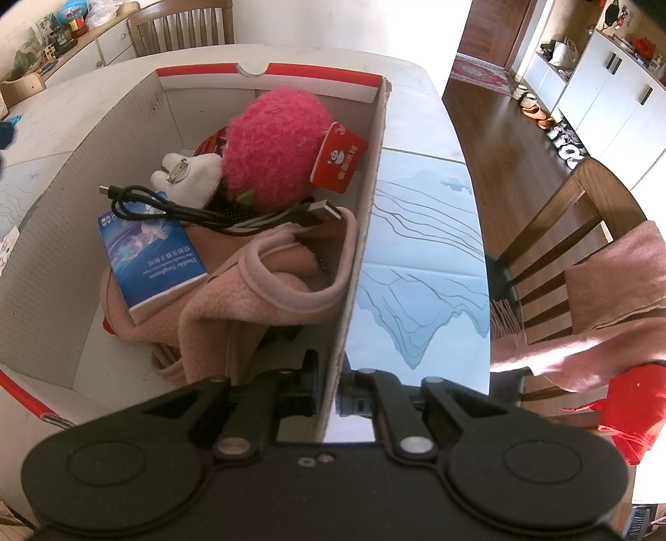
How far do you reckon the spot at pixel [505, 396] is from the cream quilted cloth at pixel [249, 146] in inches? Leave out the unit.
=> not in the image
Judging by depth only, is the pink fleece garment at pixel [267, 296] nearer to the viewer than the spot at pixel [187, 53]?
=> yes
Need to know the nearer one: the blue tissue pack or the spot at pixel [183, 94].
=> blue tissue pack
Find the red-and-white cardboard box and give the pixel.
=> [267, 73]
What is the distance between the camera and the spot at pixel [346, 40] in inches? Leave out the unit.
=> 37
